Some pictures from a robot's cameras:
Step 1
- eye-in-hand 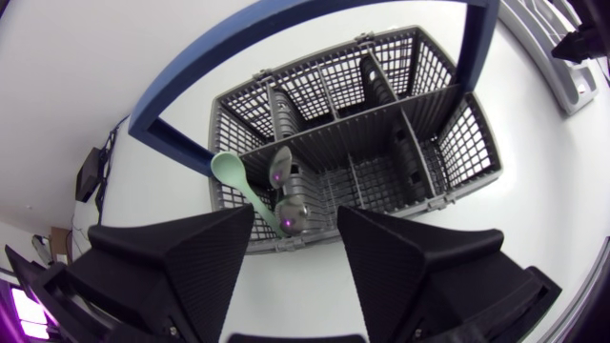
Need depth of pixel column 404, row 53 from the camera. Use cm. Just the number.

18.8

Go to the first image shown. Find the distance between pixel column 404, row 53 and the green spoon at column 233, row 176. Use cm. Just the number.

20.6

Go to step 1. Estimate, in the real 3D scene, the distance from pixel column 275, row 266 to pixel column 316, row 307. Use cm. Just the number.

7.4

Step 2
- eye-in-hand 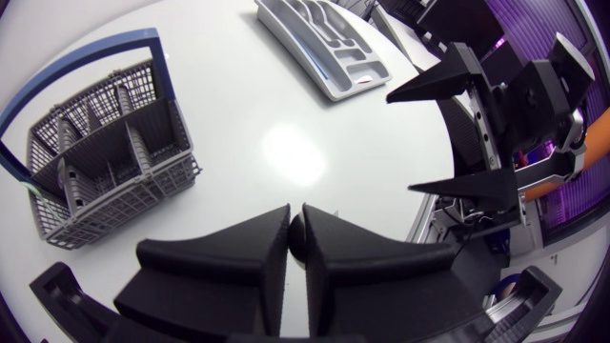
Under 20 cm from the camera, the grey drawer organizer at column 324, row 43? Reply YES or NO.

NO.

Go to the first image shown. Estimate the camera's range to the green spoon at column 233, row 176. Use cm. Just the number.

16.9

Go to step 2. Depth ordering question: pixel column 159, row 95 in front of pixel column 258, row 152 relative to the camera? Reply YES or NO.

YES.

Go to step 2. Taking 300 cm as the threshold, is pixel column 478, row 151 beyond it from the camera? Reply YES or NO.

NO.

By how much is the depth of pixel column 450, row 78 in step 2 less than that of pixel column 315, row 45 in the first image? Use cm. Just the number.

21.2

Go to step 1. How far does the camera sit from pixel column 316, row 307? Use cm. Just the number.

21.2

